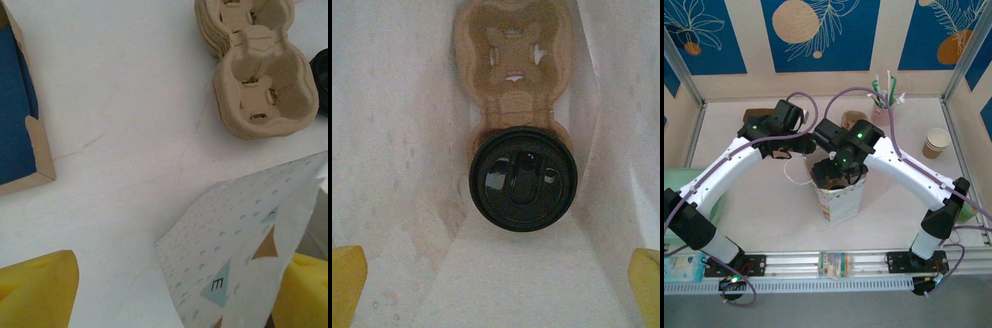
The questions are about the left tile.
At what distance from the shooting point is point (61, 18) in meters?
0.35

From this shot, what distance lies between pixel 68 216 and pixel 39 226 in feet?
0.11

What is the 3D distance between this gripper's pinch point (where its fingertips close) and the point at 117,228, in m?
0.23

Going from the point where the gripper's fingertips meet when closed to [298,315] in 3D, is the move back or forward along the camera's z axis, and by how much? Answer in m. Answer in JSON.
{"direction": "back", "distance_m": 0.023}

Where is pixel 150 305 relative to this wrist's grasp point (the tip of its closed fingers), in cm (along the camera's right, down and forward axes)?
(-1.7, 12.6, 20.9)

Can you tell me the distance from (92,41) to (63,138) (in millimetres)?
136

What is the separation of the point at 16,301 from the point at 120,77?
323mm

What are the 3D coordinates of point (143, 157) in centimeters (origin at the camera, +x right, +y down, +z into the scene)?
(-2.5, -0.8, 33.3)

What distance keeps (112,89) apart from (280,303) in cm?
31.5

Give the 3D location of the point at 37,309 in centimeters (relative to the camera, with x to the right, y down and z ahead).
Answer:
(-3.3, 3.7, 6.9)

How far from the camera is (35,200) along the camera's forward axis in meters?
0.31

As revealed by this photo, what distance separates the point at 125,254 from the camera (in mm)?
310

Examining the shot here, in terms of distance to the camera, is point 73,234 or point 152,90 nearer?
point 73,234

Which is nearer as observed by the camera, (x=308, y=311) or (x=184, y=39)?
(x=308, y=311)

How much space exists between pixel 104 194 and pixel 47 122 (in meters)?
0.11

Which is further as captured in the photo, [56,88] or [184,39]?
[184,39]

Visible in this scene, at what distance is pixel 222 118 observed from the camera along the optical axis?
30.2cm

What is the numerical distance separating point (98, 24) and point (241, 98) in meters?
0.21

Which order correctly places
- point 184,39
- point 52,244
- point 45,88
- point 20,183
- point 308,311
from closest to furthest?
point 308,311 < point 20,183 < point 52,244 < point 45,88 < point 184,39

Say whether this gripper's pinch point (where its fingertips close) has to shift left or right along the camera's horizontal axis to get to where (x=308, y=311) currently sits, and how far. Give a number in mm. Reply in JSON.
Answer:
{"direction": "right", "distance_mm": 34}

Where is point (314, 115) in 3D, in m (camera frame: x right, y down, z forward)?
(0.165, -0.054, 0.291)

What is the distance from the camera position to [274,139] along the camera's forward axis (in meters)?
0.36

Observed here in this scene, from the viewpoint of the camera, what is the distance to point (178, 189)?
13.03 inches

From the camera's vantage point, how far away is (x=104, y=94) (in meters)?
0.34

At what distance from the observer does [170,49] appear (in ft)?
1.19

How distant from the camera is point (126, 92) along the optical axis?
1.136 ft

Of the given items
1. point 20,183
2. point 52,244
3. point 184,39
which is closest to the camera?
point 20,183
